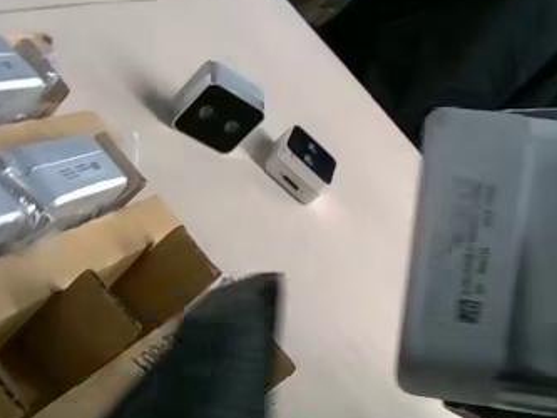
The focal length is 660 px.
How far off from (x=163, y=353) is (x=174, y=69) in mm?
356

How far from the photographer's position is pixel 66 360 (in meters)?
0.212

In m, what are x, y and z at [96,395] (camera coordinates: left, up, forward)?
(0.051, -0.053, 0.191)

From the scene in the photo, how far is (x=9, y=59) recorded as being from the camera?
0.805ft

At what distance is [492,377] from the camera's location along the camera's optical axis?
8.8 cm

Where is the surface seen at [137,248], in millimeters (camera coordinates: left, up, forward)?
(49, -14, 242)

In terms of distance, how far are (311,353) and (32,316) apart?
0.148 m

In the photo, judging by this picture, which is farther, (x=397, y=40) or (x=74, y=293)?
(x=397, y=40)

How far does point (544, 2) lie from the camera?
30.57 inches

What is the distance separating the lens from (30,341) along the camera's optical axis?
0.706 ft

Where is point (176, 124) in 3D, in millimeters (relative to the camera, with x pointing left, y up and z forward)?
(55, 46, 378)

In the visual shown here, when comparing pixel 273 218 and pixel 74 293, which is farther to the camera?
pixel 273 218

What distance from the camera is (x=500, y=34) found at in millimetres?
785

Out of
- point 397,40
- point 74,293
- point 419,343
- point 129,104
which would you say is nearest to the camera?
point 419,343

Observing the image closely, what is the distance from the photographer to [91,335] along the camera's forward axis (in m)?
0.207

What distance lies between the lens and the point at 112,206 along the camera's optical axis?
0.806 feet

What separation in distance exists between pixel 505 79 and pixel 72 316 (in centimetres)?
71.0

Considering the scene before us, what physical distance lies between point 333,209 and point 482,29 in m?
0.456

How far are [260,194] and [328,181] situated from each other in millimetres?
51

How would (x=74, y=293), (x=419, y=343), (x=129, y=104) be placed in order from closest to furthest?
(x=419, y=343) → (x=74, y=293) → (x=129, y=104)

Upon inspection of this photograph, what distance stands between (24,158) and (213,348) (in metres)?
0.153

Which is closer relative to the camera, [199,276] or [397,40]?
[199,276]

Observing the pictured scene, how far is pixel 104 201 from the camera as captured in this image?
0.239 m
